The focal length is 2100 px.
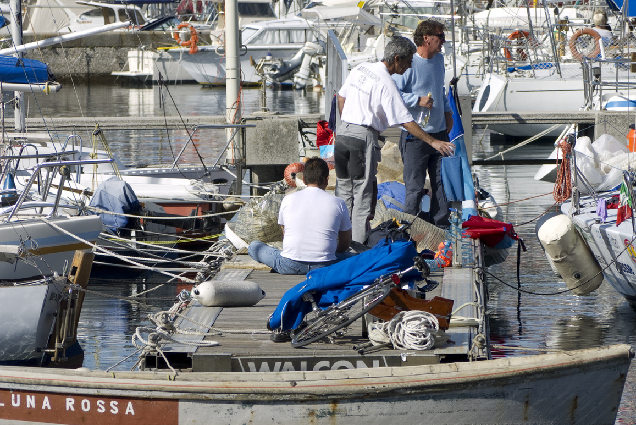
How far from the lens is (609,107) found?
1379 inches

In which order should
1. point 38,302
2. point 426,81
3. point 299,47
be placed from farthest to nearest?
point 299,47, point 426,81, point 38,302

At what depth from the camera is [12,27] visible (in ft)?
92.8

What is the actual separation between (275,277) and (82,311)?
3.72 metres

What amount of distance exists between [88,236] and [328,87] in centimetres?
847

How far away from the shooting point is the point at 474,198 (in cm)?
2049

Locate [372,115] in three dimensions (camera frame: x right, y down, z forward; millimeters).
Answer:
(419, -746, 16222)

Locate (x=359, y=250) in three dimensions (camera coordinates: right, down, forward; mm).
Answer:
(316, 295, 16121)

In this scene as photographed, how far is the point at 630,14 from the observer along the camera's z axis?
52.3m

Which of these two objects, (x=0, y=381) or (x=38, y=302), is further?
(x=38, y=302)

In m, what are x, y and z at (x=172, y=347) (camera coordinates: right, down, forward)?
(-0.85, 0.80, 12.40)

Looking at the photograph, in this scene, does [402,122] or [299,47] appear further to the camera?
[299,47]

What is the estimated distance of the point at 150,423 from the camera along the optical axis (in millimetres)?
11508

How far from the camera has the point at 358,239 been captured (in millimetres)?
16543

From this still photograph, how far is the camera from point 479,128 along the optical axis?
40.0 metres

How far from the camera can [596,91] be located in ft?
126

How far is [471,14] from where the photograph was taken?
5804 centimetres

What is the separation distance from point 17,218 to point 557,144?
509cm

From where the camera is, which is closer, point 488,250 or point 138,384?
point 138,384

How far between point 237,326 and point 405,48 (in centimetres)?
375

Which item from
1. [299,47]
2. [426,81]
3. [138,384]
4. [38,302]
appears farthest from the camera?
[299,47]

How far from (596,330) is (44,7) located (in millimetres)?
63145

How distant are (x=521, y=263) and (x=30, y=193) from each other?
5465 millimetres
